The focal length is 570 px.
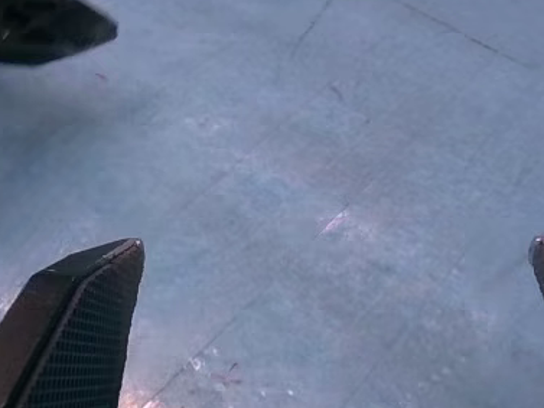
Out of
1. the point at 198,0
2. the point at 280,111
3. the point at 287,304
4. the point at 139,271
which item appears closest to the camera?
the point at 139,271

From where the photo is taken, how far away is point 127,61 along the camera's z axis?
0.231m

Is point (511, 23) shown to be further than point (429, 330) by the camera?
Yes

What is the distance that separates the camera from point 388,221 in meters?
0.157

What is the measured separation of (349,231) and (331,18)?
0.116 meters

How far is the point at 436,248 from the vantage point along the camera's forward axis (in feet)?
0.487

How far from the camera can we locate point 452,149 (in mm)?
172

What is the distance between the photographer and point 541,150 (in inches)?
6.55

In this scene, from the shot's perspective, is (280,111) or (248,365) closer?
(248,365)

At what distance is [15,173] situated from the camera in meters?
0.190

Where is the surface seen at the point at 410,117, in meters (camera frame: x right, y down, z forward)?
(0.046, -0.028, 0.185)

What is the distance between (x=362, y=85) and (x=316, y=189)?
0.174ft

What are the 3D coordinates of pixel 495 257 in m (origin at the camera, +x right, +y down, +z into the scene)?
(0.057, 0.014, 0.143)

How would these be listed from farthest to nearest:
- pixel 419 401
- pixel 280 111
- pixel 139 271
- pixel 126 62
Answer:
pixel 126 62 > pixel 280 111 > pixel 419 401 > pixel 139 271

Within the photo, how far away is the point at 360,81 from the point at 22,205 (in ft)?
0.399

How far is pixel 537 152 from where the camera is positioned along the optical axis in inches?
6.54

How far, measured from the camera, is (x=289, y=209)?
16.5 cm

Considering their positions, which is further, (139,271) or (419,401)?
(419,401)

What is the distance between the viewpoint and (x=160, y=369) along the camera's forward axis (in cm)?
13.4

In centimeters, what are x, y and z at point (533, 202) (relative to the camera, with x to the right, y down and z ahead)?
(7.1, 0.0, 15.3)

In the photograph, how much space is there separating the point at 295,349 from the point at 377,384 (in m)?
0.021

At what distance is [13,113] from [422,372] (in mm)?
175

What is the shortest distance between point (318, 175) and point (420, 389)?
0.072 m
